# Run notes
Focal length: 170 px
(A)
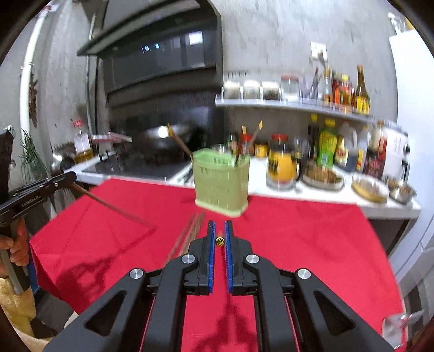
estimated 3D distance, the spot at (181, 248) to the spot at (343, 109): 83.7 centimetres.
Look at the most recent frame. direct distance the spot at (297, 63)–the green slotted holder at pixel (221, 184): 75.6 centimetres.
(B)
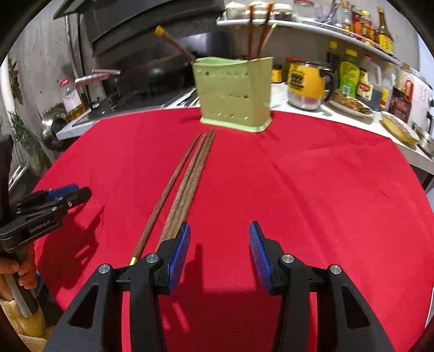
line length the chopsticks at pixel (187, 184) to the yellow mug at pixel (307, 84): 36.7 centimetres.
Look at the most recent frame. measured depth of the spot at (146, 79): 48.8 centimetres.
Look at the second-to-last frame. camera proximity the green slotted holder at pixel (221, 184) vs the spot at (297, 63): The green slotted holder at pixel (221, 184).
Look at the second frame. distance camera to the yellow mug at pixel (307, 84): 31.1 centimetres.
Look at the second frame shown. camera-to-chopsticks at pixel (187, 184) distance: 20.9 centimetres.
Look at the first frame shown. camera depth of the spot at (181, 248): 32.4 centimetres.
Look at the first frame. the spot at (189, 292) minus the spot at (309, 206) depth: -37.0 centimetres.
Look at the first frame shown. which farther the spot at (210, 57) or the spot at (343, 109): The spot at (210, 57).
